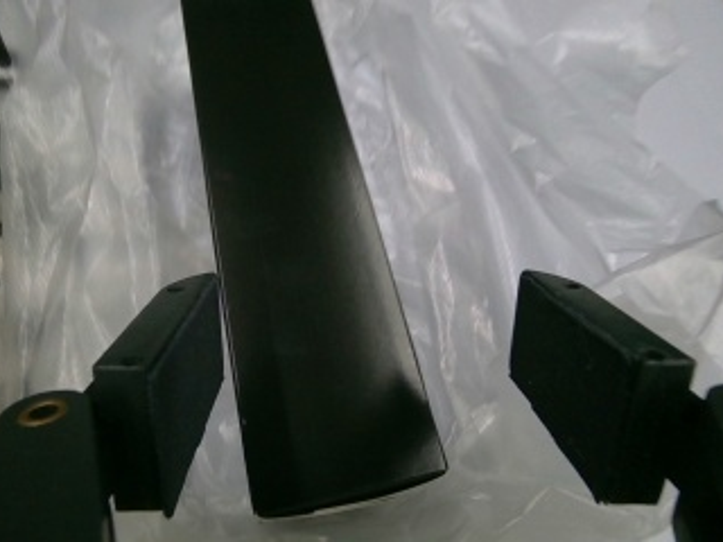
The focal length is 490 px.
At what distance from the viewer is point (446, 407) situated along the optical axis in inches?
7.19

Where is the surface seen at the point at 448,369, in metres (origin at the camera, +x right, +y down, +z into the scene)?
(0.032, 0.037, 0.187)

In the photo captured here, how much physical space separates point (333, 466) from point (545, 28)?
21.2 centimetres

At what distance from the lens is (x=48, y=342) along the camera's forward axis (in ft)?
0.488

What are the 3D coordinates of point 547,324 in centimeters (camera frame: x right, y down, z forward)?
(3.3, 0.9, 8.9)

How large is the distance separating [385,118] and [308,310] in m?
0.123

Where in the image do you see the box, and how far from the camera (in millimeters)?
(301, 281), 135 millimeters

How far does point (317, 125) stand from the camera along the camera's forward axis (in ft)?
0.513

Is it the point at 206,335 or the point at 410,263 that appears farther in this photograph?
the point at 410,263

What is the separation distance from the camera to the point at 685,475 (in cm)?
6.9

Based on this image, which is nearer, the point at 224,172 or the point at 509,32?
the point at 224,172

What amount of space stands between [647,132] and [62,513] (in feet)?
1.015

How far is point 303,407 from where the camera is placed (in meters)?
0.122

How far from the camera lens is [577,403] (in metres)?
0.081

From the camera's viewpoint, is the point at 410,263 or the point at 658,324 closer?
the point at 658,324

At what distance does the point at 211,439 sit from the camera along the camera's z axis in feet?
0.524

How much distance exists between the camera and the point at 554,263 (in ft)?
0.677

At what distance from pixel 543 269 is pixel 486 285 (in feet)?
0.083
